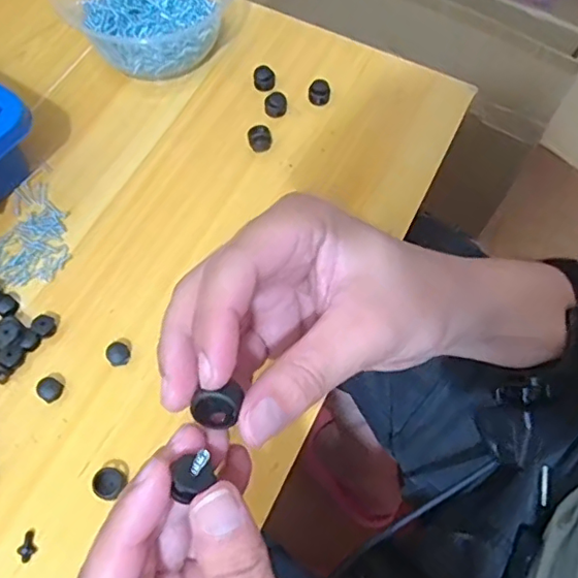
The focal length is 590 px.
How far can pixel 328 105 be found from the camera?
0.459m

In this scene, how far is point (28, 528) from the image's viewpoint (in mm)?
324

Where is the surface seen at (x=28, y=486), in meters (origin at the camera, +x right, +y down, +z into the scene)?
(-0.148, 0.113, 0.333)

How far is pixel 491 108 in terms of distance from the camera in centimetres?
77.2

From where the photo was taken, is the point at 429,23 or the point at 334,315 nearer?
the point at 334,315

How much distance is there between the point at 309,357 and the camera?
0.663 feet

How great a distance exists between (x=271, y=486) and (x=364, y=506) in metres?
0.469

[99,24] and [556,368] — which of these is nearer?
[556,368]

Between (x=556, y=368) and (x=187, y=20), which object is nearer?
(x=556, y=368)

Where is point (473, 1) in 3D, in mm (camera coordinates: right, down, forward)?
(291, -455, 926)

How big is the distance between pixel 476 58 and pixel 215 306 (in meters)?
0.675

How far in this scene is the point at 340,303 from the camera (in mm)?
213

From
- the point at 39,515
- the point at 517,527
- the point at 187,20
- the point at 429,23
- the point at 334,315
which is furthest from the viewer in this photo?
the point at 429,23

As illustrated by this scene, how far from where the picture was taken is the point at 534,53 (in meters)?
0.695

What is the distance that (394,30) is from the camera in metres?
0.768

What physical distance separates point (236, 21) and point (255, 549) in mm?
441

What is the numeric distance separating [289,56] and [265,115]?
66mm

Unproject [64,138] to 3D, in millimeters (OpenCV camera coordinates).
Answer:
(-169, -113, 442)

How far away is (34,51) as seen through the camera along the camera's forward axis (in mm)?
481

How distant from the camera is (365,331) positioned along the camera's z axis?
0.677ft

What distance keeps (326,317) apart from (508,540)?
247 millimetres

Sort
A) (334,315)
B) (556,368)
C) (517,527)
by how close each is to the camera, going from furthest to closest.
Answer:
(517,527), (556,368), (334,315)

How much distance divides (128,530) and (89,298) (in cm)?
23.7
